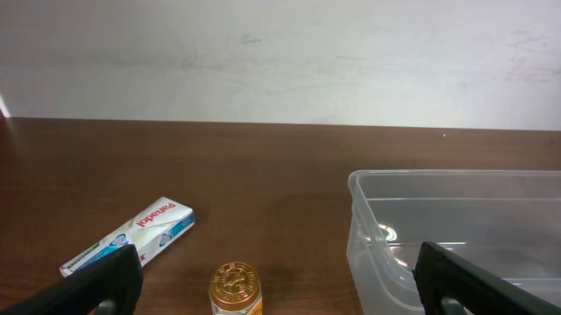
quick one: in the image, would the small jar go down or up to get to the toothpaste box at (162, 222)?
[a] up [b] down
a
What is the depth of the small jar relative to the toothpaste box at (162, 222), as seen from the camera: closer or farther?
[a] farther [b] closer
b
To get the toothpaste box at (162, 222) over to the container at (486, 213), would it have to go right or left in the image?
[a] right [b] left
a
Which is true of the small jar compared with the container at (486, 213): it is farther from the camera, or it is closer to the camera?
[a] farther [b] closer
b
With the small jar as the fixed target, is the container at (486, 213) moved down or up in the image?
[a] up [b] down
b
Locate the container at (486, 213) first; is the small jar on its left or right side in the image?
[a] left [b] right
a
